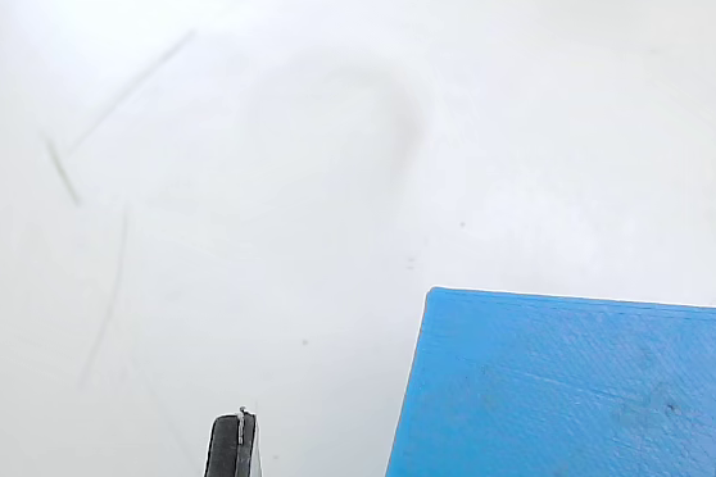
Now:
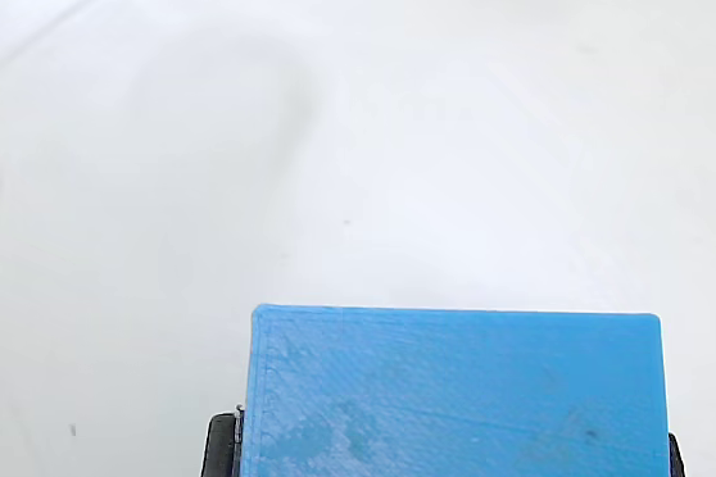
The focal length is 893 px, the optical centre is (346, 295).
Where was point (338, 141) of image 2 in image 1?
[461, 151]
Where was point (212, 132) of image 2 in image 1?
[347, 151]
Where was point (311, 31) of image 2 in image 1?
[424, 54]
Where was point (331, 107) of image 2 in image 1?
[452, 120]
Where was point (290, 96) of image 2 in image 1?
[414, 114]
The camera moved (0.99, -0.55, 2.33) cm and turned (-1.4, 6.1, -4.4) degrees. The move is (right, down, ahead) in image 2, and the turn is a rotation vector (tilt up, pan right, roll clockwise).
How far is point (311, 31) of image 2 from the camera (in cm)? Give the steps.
In image 1: (424, 54)
Lens distortion: too large to triangulate
Depth by eye ≈ 20.0 cm
